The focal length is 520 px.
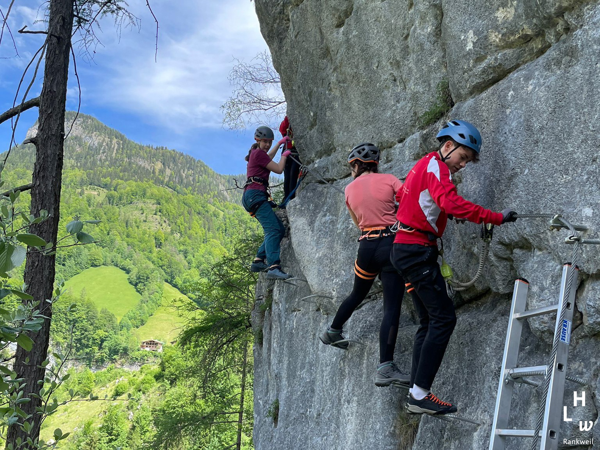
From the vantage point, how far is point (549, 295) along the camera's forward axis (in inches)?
161

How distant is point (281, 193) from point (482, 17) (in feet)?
30.0

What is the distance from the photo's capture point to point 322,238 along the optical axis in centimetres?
747

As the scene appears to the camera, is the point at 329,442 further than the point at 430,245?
Yes

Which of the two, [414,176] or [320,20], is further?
[320,20]

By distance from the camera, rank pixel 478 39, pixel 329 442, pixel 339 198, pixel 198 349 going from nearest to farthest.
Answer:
pixel 478 39, pixel 329 442, pixel 339 198, pixel 198 349

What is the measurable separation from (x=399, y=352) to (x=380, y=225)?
144 cm

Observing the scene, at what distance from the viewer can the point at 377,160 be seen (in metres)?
5.57

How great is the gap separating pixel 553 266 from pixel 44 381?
4.58 metres

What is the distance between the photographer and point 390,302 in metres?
4.98

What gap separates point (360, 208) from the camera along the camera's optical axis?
537cm

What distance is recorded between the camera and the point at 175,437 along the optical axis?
17.1 metres

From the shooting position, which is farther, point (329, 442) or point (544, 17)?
point (329, 442)

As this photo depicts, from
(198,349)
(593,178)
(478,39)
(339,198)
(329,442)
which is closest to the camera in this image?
(593,178)

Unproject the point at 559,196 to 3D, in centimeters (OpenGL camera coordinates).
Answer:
(202, 22, -408)

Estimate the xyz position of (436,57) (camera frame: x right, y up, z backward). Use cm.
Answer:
(153, 188, -589)

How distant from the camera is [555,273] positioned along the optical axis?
13.4ft

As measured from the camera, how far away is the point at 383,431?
5.45 metres

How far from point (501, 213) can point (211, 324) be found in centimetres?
1206

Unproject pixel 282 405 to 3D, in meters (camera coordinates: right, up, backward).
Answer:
(-0.27, -2.75, -7.99)

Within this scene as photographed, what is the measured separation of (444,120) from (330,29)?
2717mm

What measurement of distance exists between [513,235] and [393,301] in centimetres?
124

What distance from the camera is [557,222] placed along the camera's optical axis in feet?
12.0
